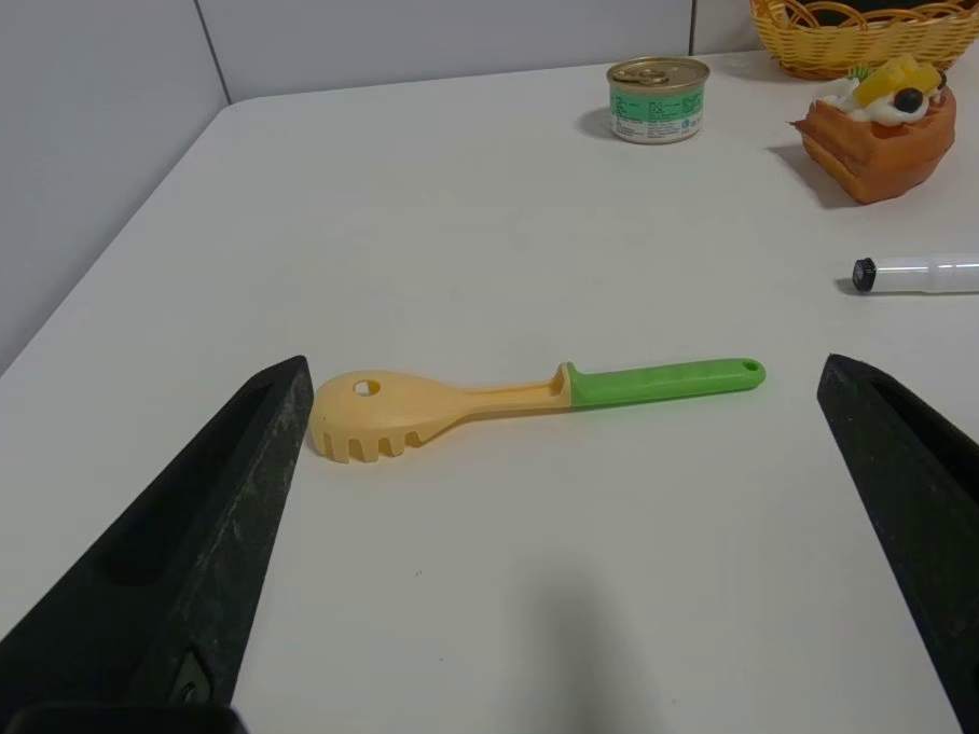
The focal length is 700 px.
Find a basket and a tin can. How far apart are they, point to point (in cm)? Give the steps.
Basket: pixel (822, 44), depth ~ 49.7 cm
Tin can: pixel (653, 82), depth ~ 45.2 cm
Difference in the image plane ~ 14.0 cm
Depth difference = 49.7 - 45.2 = 4.5 cm
Total distance = sqrt(difference in the image plane**2 + depth difference**2) = sqrt(14.0**2 + 4.5**2) = 14.7 cm
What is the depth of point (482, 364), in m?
0.307
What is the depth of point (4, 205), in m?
0.356
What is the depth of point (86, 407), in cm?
30.8
